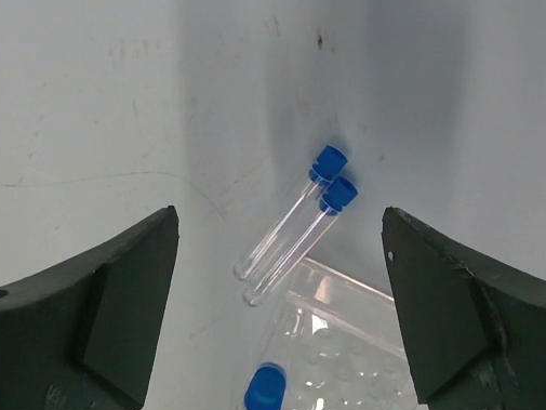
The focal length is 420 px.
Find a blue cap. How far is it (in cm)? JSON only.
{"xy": [264, 394], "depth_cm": 14.0}
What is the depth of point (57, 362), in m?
0.07
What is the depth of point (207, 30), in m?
0.21
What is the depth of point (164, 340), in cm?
25.7
